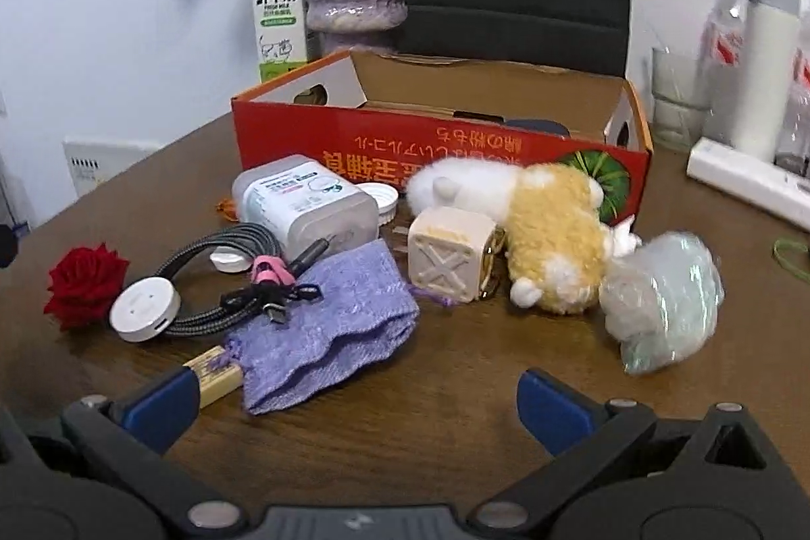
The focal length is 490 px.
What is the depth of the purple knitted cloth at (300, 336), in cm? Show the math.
Actual size ≈ 8.7 cm
Endpoints: (241, 367), (405, 282)
Apparent size = √((405 − 241)² + (367 − 282)²) = 185 px
Distance = focal length × actual size / apparent size = 490 × 8.7 / 185 = 23.0 cm
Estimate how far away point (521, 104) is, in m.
0.506
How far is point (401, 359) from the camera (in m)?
0.240
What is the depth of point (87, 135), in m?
1.072
